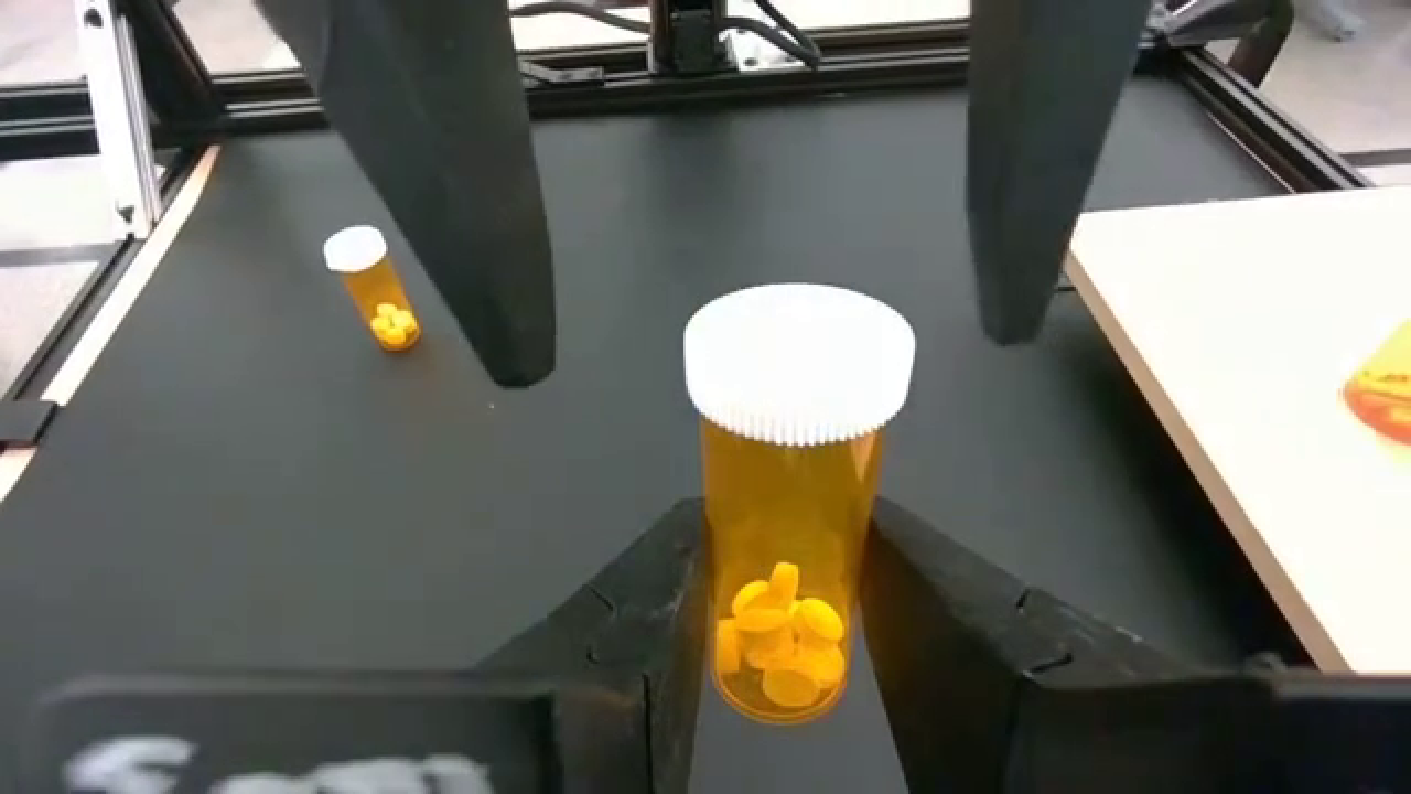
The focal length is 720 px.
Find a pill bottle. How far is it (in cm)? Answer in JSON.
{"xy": [801, 349], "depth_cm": 9.0}
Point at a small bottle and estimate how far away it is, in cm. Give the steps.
Pixel: (356, 250)
Edge pixels: (347, 231), (394, 349)
Apparent span = √((394 - 347)² + (349 - 231)²) = 127 px
Actual span ≈ 6.2 cm
Distance = focal length × actual span / apparent span = 720 × 6.2 / 127 = 35.1 cm
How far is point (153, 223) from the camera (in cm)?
45.1
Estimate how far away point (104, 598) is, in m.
0.287
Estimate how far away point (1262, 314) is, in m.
0.303
